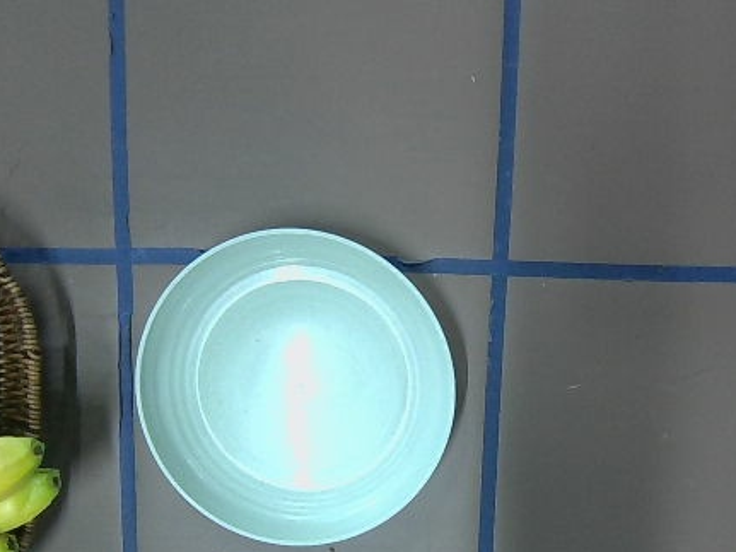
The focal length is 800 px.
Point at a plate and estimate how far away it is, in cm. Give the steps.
Position in the image: (296, 387)
Edges: (180, 273), (408, 502)
Apparent size = √((408 − 180)² + (502 − 273)²) = 323 px
Actual size ≈ 20.0 cm
Distance from the camera = focal length × actual size / apparent size = 800 × 20.0 / 323 = 49.5 cm
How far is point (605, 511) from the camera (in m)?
0.52
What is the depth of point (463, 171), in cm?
49.2
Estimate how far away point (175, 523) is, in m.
0.54
